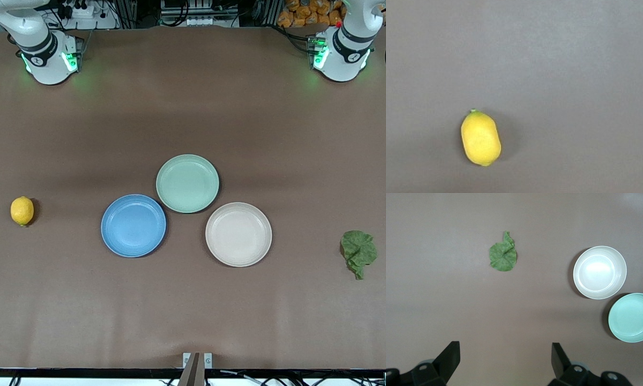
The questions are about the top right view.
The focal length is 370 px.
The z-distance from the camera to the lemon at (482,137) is 55.8 cm.
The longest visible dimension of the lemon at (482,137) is 9.2 cm.
